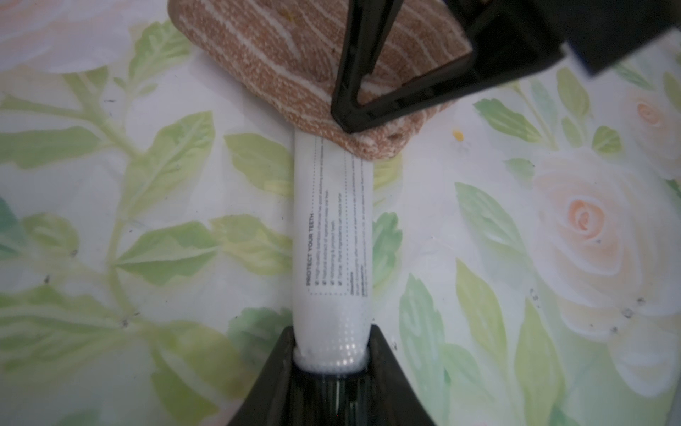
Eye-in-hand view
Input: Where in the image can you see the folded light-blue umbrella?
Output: No folded light-blue umbrella visible
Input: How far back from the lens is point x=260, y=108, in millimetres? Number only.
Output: 129
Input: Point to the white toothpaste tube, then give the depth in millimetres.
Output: x=333, y=228, 97 mm
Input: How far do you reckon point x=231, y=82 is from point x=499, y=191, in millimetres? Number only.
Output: 167
